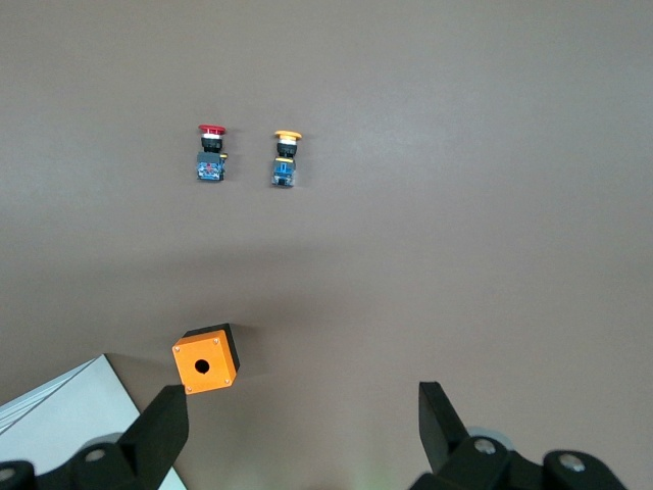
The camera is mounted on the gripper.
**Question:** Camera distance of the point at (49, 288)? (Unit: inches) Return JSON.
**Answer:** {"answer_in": 24.4}

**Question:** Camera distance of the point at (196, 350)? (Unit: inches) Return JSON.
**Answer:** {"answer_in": 22.7}

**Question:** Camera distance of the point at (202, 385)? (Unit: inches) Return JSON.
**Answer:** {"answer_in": 22.9}

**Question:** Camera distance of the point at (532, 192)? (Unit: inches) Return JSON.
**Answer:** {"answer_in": 23.9}

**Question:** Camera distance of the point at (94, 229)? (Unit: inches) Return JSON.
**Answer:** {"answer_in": 23.9}

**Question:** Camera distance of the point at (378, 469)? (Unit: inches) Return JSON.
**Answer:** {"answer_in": 26.7}

